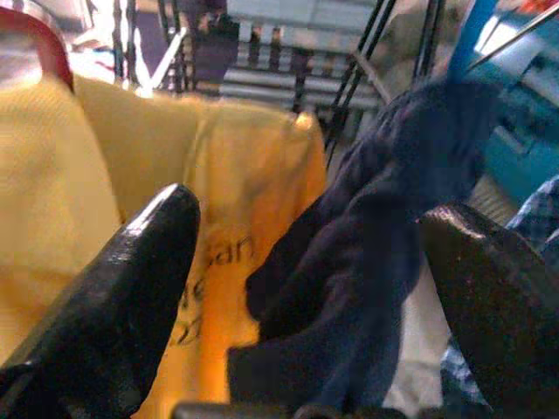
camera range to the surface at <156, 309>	7.4 cm.
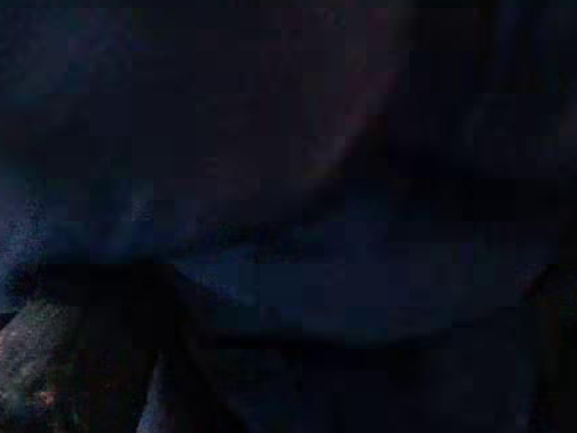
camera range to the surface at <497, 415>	9.2 cm.
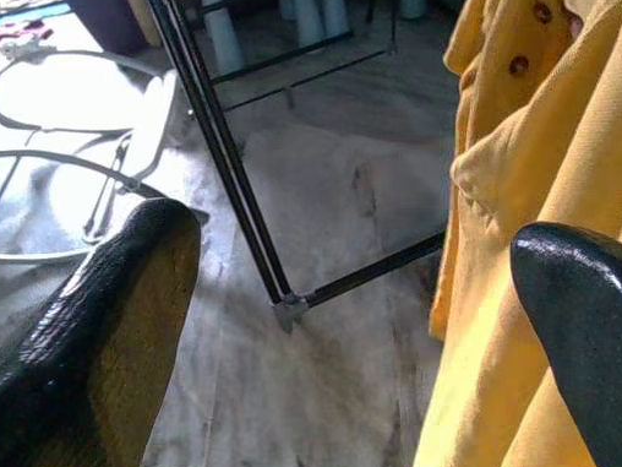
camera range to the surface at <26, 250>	108.4 cm.
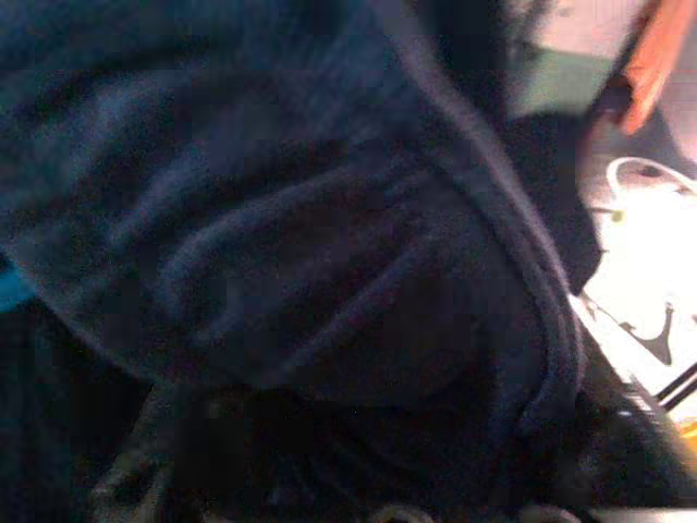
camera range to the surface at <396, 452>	7.3 cm.
